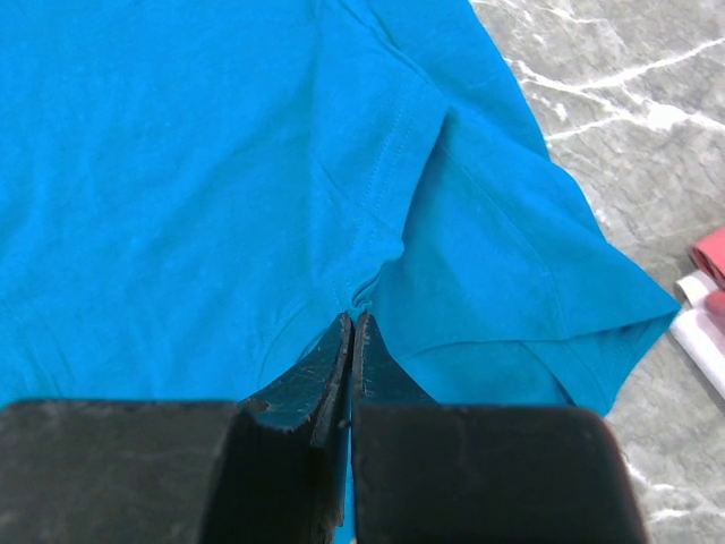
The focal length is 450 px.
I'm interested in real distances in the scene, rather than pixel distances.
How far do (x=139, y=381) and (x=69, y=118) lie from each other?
0.145m

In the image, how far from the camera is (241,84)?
0.755 feet

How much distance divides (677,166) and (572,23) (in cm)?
9.3

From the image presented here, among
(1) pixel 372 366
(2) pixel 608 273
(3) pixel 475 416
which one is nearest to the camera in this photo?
(3) pixel 475 416

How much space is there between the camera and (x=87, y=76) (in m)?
0.232

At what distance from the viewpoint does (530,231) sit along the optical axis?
0.228 metres

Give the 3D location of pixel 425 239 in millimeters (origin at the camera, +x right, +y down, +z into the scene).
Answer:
(28, -16, 235)

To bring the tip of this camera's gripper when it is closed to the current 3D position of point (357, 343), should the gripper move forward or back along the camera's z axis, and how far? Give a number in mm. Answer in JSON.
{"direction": "back", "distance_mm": 35}

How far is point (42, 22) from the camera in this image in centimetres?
23.0

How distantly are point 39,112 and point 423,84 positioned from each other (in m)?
0.203

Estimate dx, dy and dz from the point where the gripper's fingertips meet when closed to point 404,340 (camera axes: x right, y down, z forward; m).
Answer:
(0.023, 0.020, 0.092)

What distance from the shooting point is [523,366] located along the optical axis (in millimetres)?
237

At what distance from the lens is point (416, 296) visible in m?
0.239

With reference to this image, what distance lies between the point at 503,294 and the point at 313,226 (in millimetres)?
105

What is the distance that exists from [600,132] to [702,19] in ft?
0.248

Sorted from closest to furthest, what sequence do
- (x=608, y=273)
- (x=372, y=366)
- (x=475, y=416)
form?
(x=475, y=416) < (x=372, y=366) < (x=608, y=273)

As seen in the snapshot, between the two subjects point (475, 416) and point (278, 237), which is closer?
point (475, 416)

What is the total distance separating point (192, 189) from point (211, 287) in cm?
5.3

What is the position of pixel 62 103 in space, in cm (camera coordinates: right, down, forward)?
(-16.3, -8.8, 23.3)

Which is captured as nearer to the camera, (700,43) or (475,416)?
(475,416)

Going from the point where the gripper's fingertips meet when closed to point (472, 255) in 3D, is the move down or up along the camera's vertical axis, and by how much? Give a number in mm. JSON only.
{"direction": "up", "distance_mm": 26}

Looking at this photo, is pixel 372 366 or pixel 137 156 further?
pixel 137 156

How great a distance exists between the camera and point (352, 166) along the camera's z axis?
0.707ft

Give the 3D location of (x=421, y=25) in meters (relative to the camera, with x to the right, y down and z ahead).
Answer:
(0.026, -0.125, 0.226)

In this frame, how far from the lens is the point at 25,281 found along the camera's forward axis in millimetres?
240

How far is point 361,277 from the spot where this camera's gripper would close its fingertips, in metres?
0.050

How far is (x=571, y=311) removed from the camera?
0.755 ft
